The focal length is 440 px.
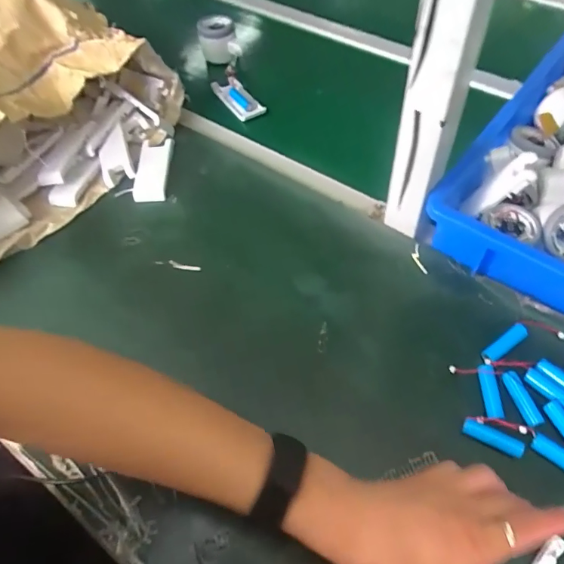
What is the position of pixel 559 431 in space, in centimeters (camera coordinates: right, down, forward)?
(23.5, 12.7, 34.9)

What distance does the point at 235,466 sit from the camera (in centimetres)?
27.6

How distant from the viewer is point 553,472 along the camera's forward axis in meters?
0.34

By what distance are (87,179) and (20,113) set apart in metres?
0.10

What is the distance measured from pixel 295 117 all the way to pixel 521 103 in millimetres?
455

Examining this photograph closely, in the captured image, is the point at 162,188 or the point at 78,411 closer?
the point at 78,411

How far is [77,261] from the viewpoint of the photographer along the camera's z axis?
0.53 metres

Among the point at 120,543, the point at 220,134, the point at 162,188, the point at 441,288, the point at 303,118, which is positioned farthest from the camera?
the point at 303,118

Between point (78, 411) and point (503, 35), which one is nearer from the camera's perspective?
point (78, 411)

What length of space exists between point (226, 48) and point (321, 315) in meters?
0.57

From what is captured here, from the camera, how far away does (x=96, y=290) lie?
50.6 cm

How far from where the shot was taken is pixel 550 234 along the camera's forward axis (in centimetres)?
42.0

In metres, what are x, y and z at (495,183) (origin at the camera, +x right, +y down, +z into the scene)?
(0.222, -0.102, 0.446)

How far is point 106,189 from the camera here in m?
0.61

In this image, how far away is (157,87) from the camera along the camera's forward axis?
666 mm

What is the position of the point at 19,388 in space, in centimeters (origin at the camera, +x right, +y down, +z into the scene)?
(-15.4, 6.4, 27.2)

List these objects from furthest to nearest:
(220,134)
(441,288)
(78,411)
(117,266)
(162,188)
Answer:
1. (220,134)
2. (162,188)
3. (117,266)
4. (441,288)
5. (78,411)

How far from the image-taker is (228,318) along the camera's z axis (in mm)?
476

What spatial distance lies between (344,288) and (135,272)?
0.24 m

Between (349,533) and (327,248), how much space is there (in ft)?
0.97

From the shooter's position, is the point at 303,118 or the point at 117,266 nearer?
the point at 117,266

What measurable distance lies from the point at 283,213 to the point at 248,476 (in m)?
0.32

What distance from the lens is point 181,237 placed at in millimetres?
549
